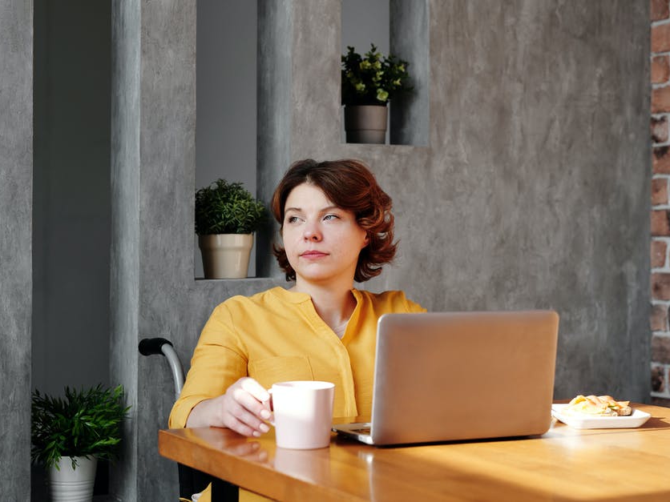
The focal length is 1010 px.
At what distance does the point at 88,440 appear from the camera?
2638mm

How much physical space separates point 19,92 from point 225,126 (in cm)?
244

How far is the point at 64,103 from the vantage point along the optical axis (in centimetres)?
495

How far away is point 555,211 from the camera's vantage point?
3513 millimetres

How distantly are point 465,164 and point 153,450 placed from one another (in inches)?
53.3

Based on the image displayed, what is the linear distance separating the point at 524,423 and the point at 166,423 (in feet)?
4.50

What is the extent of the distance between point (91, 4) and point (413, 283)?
272cm

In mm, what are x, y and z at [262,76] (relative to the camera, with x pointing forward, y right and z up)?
(3095, -221, 532)

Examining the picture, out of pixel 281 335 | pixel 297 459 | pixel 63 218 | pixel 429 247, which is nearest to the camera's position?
pixel 297 459

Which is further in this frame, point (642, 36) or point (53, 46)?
point (53, 46)

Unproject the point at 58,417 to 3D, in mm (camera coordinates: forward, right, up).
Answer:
(2637, -713, -430)

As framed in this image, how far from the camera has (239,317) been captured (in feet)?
6.99

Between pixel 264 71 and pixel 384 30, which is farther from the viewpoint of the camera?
pixel 384 30

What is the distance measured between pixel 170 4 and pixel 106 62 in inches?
95.4

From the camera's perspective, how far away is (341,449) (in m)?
1.50

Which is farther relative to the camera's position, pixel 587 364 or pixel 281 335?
pixel 587 364

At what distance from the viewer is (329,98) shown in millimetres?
3008

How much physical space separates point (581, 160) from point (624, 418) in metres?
1.96

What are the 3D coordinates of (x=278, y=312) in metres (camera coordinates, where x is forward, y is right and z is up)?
(2.14, -0.12, -0.13)

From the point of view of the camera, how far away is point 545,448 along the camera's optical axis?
60.6 inches

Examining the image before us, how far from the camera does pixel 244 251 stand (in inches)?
114

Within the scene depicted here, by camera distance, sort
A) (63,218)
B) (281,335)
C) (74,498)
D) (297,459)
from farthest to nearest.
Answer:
(63,218)
(74,498)
(281,335)
(297,459)

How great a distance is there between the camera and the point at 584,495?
1.23 meters
